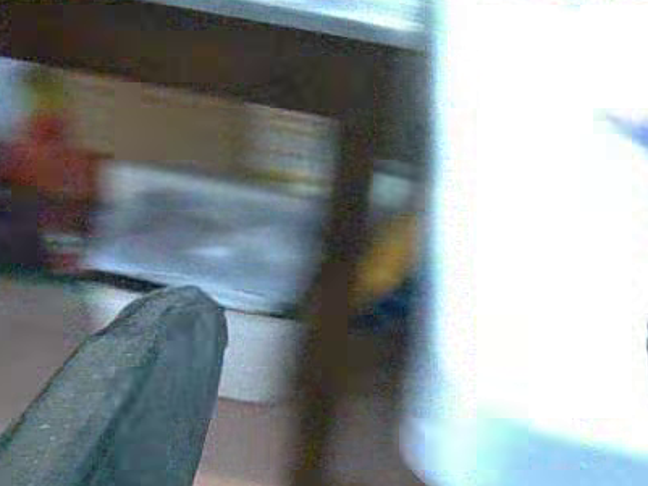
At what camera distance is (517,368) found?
0.207 metres

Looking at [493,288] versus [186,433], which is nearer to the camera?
[186,433]

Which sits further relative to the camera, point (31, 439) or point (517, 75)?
point (517, 75)

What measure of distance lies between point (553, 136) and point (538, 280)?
16.4 cm

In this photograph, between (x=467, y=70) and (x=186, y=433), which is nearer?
(x=186, y=433)

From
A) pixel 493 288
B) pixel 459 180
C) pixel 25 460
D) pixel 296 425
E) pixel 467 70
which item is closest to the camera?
pixel 25 460

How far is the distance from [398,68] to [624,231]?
309mm

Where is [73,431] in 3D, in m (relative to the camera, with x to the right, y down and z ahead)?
(-0.024, 0.018, 0.064)

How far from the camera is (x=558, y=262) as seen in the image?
26.6 cm

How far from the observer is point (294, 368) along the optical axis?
110.7 cm

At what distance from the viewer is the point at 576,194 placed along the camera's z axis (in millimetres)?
322

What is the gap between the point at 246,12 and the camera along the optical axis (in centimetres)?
55.2

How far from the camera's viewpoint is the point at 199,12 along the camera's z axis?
1.831 ft

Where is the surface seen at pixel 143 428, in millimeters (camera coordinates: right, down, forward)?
(-19, 20, 71)

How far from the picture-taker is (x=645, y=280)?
26.0 cm

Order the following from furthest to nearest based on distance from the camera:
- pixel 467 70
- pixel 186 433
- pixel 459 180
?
1. pixel 467 70
2. pixel 459 180
3. pixel 186 433

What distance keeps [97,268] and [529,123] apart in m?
0.728

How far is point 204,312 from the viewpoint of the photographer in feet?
0.315

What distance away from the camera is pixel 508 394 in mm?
196

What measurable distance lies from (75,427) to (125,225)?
1.001 metres

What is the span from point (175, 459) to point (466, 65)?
0.458 m

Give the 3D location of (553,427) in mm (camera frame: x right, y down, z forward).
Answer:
(67, 54, 185)

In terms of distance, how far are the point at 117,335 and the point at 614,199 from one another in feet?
0.969
